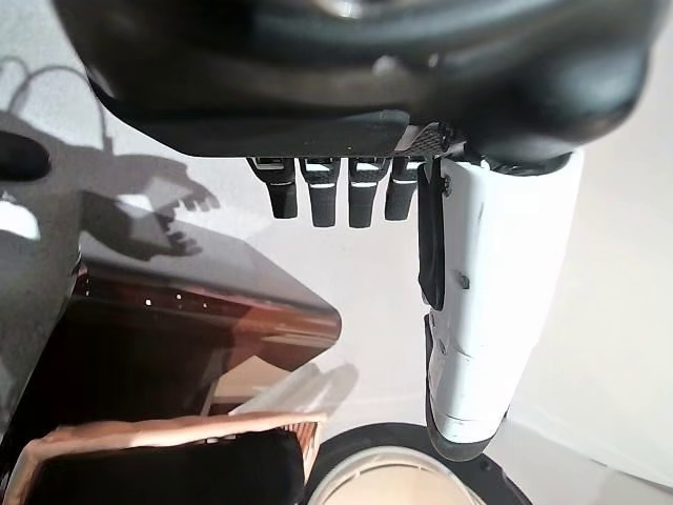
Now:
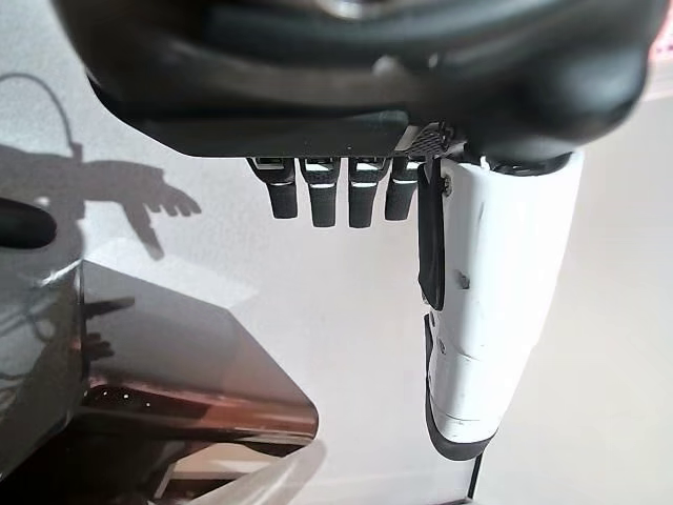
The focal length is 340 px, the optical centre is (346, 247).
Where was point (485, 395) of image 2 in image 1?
on the gripper
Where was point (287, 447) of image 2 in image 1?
[307, 347]
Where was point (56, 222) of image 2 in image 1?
[53, 156]
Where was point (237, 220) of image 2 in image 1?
hidden
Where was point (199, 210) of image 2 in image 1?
hidden
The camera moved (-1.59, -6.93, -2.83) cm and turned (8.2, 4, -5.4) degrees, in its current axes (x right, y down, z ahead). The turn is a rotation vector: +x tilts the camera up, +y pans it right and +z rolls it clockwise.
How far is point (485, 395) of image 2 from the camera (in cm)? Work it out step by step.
In image 1: it moves with the camera, so can't triangulate
Depth by eye: about 9.2 cm
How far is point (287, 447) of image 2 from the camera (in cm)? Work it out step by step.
In image 1: (307, 347)
Lens distortion: small
Corrected for the turn = (307, 347) rotated by (-8.2, -4, 5.4) degrees = (268, 398)
Shift in y = 398 - 447 = -49 px
Pixels from centre = 398 - 247 = 151 px
Depth = (focal length * move down - pixels from centre * move ahead) / shift = (340 * (-6.93) - 151 * (-2.83)) / (-49) = (-2356.2 - (-427.33)) / (-49) = -1928.87 / (-49) = 39.4 cm
